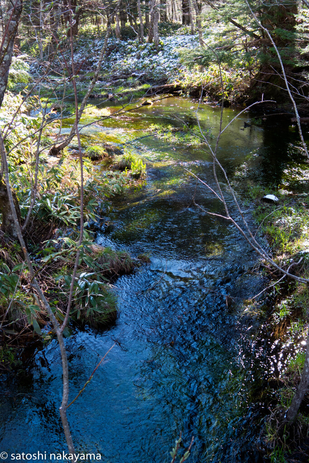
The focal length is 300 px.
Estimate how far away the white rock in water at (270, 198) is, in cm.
544.1
